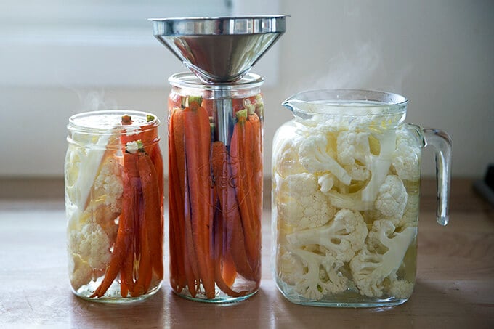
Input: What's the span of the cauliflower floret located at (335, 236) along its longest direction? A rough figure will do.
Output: 7 cm
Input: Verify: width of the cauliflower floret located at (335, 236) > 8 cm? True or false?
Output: false
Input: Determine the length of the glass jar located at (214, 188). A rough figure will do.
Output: 20 cm
